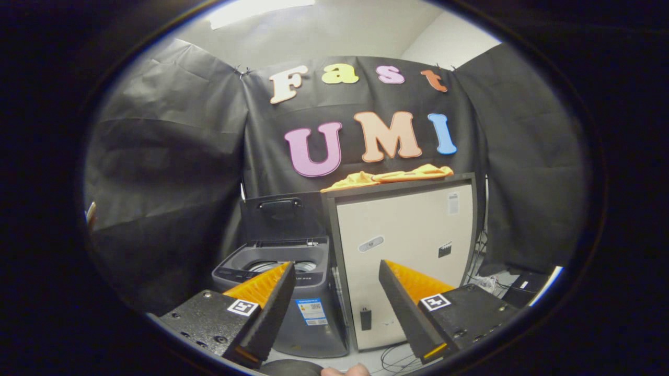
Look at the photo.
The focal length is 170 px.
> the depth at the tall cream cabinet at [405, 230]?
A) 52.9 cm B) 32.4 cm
B
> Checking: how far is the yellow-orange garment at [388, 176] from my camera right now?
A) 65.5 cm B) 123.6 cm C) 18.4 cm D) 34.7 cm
D
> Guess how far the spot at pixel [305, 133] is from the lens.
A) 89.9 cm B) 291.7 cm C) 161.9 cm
A
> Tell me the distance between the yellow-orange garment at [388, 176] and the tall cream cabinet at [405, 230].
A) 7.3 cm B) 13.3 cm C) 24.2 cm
B
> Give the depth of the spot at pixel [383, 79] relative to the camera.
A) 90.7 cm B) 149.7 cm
A
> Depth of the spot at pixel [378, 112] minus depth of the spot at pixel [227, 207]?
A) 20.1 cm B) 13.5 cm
A
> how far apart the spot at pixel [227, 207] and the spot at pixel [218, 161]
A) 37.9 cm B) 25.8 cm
B
